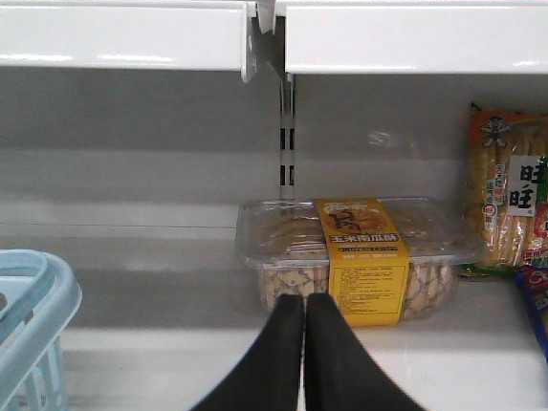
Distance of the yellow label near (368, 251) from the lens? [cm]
About 43.4 cm

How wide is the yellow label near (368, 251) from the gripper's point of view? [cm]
About 7.2 cm

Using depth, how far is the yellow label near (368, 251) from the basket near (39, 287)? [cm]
About 26.5 cm

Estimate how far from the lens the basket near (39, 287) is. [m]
About 0.268 m

